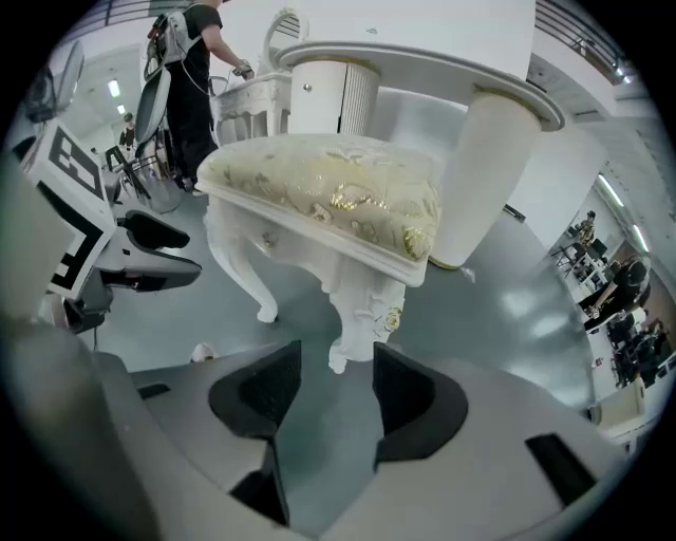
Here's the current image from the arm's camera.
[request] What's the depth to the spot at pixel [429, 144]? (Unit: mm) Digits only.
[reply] 702
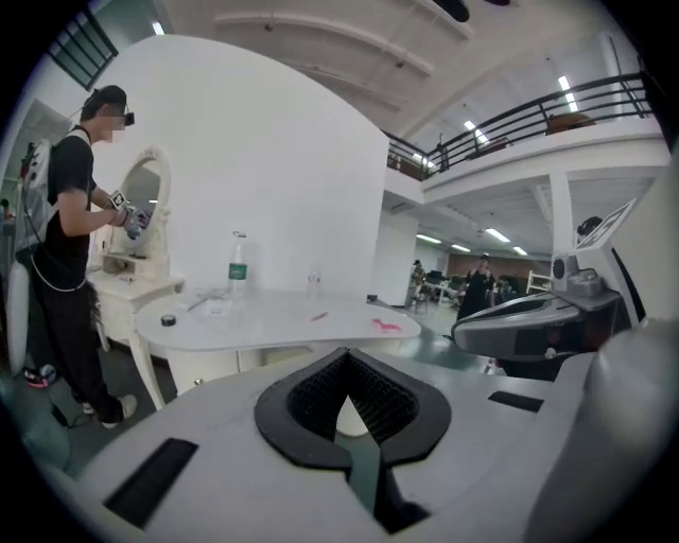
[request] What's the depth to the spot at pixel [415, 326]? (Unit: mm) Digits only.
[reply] 678
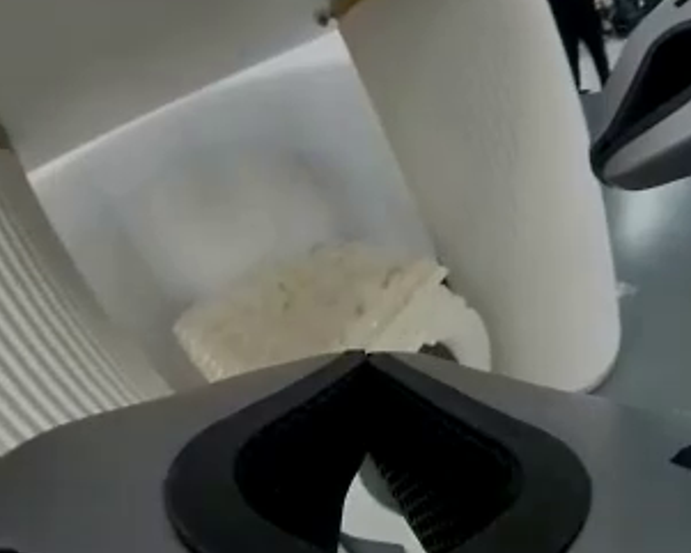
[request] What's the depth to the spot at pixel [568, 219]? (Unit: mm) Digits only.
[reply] 401
